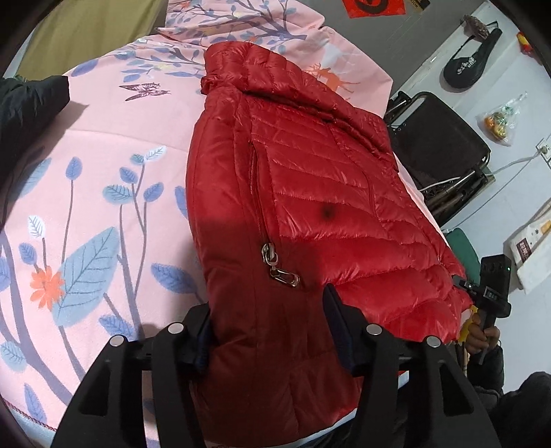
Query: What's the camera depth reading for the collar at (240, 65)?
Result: 261 mm.
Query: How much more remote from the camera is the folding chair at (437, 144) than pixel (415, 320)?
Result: 542 mm.
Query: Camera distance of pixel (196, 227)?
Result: 110 mm.
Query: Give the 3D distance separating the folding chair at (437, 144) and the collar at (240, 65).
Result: 903 mm.
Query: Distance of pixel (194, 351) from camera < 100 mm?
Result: Yes.
